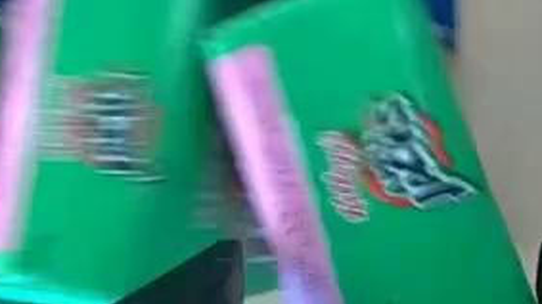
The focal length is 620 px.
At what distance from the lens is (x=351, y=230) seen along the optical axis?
10.0 centimetres

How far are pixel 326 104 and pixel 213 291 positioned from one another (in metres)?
0.037

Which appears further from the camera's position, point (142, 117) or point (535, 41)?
point (535, 41)

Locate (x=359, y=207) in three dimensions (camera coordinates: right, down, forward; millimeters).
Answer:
(15, 9, 100)

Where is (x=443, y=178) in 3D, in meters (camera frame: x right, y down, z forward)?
(0.028, 0.004, 0.098)

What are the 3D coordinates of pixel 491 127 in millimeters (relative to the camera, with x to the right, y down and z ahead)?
(103, -12, 280)

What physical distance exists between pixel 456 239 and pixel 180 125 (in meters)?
0.052

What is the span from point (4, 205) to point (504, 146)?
22.4 cm

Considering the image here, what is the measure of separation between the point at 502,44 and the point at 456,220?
0.695 ft

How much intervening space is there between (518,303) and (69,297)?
7.6cm

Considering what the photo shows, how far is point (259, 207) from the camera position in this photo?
0.349 ft

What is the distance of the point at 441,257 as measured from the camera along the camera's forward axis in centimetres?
9.6

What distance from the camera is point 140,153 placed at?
0.113m

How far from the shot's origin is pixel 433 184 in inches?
3.85

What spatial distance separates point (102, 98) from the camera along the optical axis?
0.116 m

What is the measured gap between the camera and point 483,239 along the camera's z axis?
9.5cm

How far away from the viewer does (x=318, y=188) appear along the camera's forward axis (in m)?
0.103

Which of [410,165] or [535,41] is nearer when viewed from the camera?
[410,165]

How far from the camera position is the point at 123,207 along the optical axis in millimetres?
112

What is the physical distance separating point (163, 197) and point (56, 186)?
2.0cm
